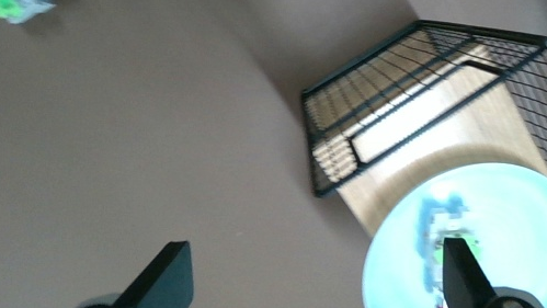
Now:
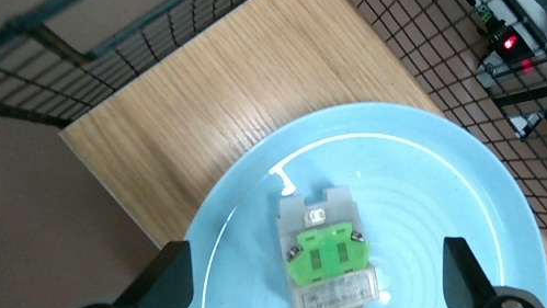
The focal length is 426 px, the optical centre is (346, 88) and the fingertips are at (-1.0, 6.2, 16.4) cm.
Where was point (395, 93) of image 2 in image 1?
[516, 145]
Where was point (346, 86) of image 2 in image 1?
[485, 138]
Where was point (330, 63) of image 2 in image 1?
[478, 122]
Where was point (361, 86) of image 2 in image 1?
[494, 139]
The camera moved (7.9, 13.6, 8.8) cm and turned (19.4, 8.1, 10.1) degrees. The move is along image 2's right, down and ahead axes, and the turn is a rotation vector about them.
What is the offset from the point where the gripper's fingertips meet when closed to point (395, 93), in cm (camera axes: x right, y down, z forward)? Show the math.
In image 1: (516, 145)
Lens distortion: small
With the camera's turn undone = (516, 145) rotated by (-19.4, -8.1, -10.1) degrees = (483, 269)
Disparity in y = 269 − 93 = 176 px
Pixels from centre = 269 − 88 = 181 px
Depth = (focal length × move down − pixels from centre × move ahead) / disparity = (426 × 13.6 − 181 × 8.8) / 176 = (5793.6 − 1592.8) / 176 = 4200.8 / 176 = 23.9 cm
Right of the camera = (x − centre x) × depth / focal length = (395 − 346) × 23.9 / 426 = 2.7 cm
Down from the camera = (y − centre y) × depth / focal length = (93 − 88) × 23.9 / 426 = 0.3 cm
Offset = (right, down, depth) − fingertips = (2.7, 0.3, 23.9) − (-1.0, 6.2, 16.4) = (3.7, -5.9, 7.5) cm
If I closed now, would that point be between the fingertips? no
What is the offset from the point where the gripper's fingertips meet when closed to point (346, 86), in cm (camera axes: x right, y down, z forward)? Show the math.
In image 1: (485, 138)
Lens distortion: small
With the camera's turn undone = (485, 138) rotated by (-19.4, -8.1, -10.1) degrees = (450, 268)
Disparity in y = 268 − 86 = 182 px
Pixels from centre = 268 − 88 = 180 px
Depth = (focal length × move down − pixels from centre × move ahead) / disparity = (426 × 13.6 − 180 × 8.8) / 182 = (5793.6 − 1584) / 182 = 4209.6 / 182 = 23.1 cm
Right of the camera = (x − centre x) × depth / focal length = (346 − 346) × 23.1 / 426 = 0.0 cm
Down from the camera = (y − centre y) × depth / focal length = (86 − 88) × 23.1 / 426 = -0.1 cm
Offset = (right, down, depth) − fingertips = (0.0, -0.1, 23.1) − (-1.0, 6.2, 16.4) = (1.0, -6.3, 6.7) cm
If I closed now, would that point be between the fingertips? no
